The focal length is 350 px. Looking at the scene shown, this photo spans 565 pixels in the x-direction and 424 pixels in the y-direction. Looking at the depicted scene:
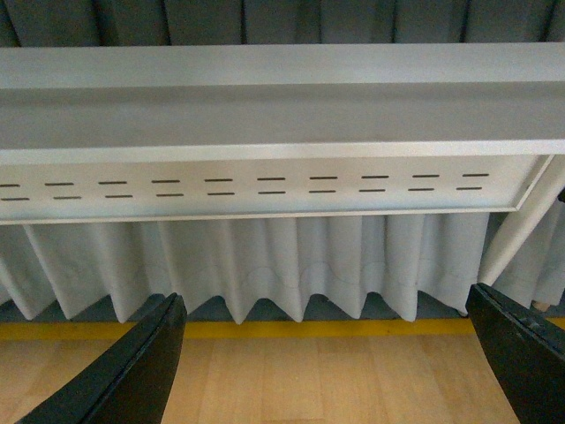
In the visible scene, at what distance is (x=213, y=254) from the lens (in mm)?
793

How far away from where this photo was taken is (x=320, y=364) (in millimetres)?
745

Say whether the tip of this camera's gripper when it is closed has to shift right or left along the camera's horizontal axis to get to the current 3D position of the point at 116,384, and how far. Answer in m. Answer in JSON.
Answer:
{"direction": "left", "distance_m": 0.040}

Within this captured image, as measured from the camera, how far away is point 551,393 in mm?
73

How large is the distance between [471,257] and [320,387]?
0.405m

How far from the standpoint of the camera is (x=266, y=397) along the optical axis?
0.690 metres

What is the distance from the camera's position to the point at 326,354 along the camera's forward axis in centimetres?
75.8

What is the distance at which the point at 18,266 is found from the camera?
2.545ft

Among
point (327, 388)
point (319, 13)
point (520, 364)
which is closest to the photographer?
point (520, 364)

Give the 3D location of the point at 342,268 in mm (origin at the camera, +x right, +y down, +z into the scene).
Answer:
(135, 118, 790)

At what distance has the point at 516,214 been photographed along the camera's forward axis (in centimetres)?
61.9

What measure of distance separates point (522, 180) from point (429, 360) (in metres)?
0.415

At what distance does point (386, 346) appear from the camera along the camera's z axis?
767mm

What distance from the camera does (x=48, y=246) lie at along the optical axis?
2.396 feet

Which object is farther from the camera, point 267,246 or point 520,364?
point 267,246

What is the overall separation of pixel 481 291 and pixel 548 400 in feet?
0.090

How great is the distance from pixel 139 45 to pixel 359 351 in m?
0.720

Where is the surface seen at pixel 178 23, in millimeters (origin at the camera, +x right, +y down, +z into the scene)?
(-159, -294, 532)

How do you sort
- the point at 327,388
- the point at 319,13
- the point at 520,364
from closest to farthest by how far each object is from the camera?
1. the point at 520,364
2. the point at 319,13
3. the point at 327,388

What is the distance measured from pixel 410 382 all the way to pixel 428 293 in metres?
0.187

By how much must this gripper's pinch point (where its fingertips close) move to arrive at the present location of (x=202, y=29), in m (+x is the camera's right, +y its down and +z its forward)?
(-0.132, -0.312, 0.441)

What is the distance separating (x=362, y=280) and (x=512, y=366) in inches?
28.66

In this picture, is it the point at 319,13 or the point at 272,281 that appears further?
the point at 272,281

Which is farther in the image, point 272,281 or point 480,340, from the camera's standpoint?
point 272,281

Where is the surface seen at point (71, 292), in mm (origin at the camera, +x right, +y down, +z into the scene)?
(-453, 164, 746)

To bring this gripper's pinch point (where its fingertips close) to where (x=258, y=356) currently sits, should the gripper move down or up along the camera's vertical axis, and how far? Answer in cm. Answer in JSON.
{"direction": "down", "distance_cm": 28.0}

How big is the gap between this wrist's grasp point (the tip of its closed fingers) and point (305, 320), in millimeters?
745
